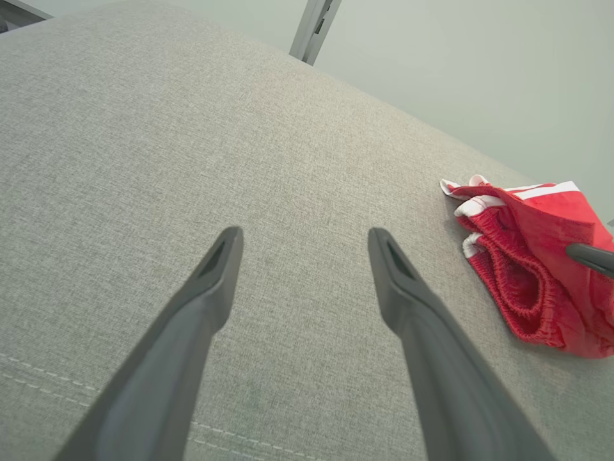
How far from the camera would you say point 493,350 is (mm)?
219 mm
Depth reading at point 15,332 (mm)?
136 mm
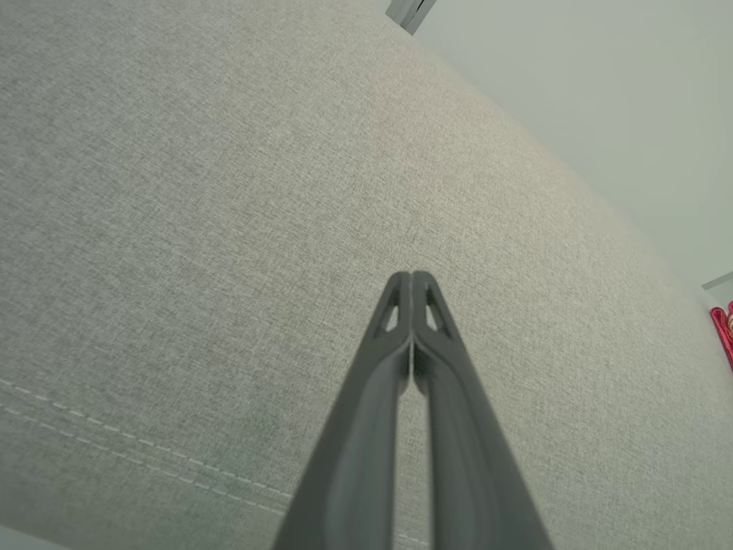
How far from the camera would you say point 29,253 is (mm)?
139 mm
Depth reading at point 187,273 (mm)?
157 mm
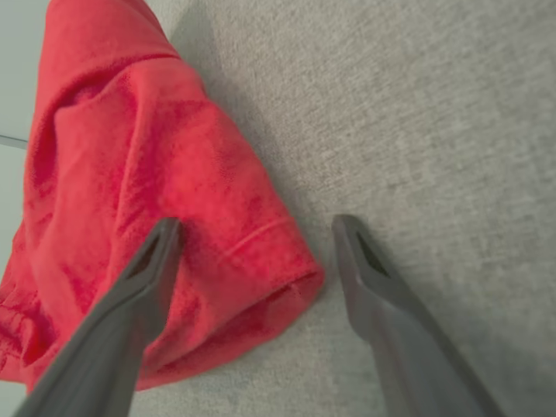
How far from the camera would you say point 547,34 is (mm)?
71 mm
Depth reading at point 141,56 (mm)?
123 mm
